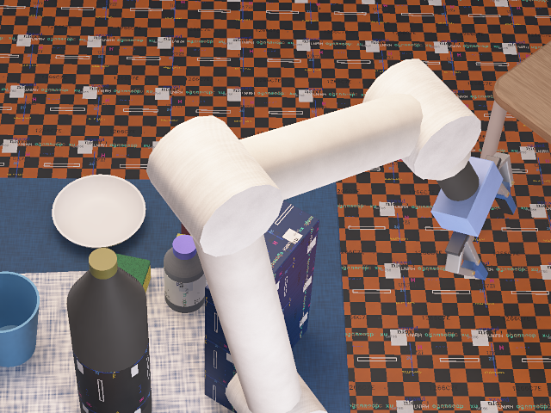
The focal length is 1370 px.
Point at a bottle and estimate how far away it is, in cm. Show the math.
Pixel: (110, 338)
Endpoints: (70, 333), (147, 329)
Apparent size = √((147 − 70)² + (333 − 329)²) = 77 px
Physical size ≈ 8.5 cm
Depth = focal length × physical size ÷ apparent size = 1370 × 8.5 ÷ 77 = 151.2 cm
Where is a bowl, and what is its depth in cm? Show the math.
Pixel: (98, 211)
Endpoints: (52, 211), (145, 211)
Apparent size = 145 − 52 = 93 px
Physical size ≈ 12.5 cm
Depth = focal length × physical size ÷ apparent size = 1370 × 12.5 ÷ 93 = 184.1 cm
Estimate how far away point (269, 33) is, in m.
3.273
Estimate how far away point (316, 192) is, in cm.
192.7
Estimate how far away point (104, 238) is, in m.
1.855
